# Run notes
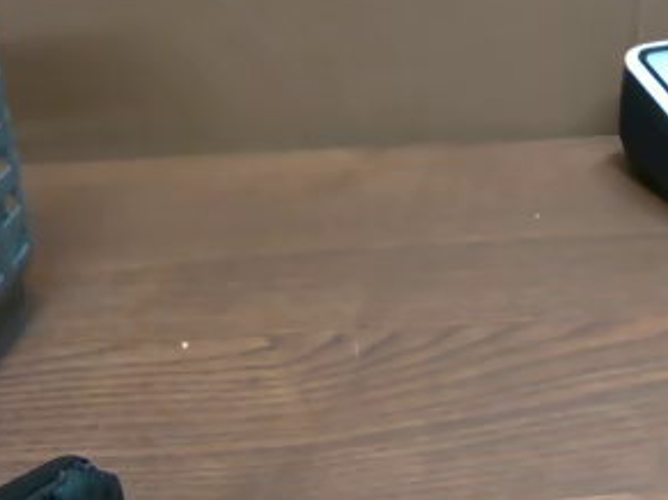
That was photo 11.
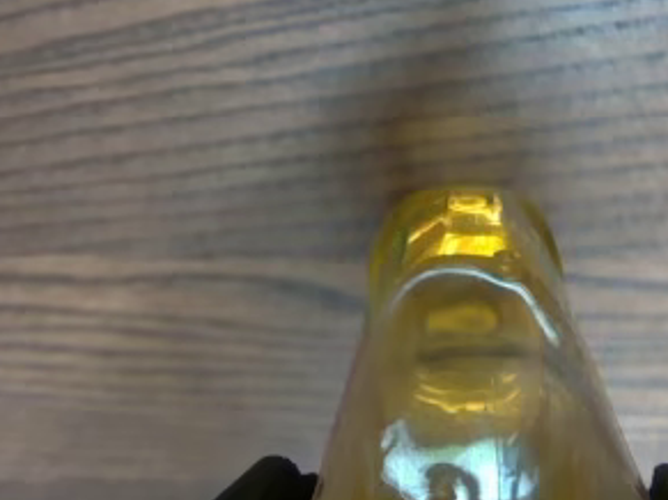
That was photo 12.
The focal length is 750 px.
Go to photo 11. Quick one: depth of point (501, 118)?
approx. 60.7 cm
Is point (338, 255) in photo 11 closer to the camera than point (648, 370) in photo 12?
no
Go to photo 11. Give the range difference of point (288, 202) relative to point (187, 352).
approx. 14.0 cm
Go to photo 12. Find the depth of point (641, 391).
approx. 21.3 cm
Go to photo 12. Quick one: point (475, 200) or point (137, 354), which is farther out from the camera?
point (137, 354)
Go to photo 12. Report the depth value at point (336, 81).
approx. 20.6 cm
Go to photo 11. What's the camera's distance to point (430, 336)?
approx. 39.7 cm
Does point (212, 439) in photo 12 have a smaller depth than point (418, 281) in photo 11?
yes
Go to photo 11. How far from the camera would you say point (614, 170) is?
approx. 53.9 cm
